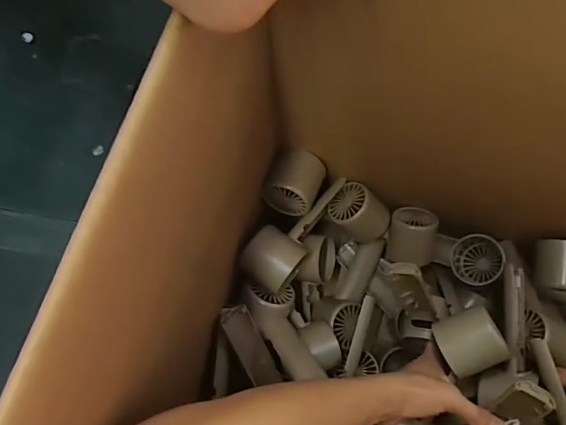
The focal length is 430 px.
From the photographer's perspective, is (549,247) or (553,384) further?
(549,247)

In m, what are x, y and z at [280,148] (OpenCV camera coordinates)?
(-0.002, -0.068, 0.463)

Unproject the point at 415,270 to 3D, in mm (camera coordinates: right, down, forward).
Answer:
(121, 53, 387)

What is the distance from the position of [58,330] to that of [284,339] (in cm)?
30.2

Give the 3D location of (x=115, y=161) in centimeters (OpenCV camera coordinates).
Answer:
(-6.6, -2.0, 17.3)

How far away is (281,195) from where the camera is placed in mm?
466

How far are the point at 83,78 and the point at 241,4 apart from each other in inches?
8.67

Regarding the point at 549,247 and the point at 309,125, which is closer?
the point at 309,125

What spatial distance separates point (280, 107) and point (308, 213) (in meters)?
0.124

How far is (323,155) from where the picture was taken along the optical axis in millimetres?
466

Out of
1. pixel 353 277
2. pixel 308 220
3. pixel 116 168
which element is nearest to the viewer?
pixel 116 168

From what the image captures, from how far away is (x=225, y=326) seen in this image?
16.70 inches

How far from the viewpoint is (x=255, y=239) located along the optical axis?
1.418ft

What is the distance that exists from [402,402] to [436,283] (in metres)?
0.175

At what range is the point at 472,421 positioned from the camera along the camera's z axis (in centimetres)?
37.0

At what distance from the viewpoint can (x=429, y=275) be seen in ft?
1.674

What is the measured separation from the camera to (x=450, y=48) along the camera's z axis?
10.49 inches

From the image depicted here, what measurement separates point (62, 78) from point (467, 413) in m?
0.429

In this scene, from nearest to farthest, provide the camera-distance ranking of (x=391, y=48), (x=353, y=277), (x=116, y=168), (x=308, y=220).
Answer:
(x=116, y=168)
(x=391, y=48)
(x=308, y=220)
(x=353, y=277)

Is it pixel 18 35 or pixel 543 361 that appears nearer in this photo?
pixel 18 35

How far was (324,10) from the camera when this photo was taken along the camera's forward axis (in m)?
0.259

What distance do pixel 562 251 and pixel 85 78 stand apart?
0.496 meters

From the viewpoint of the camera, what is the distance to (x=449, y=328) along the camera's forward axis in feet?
1.333
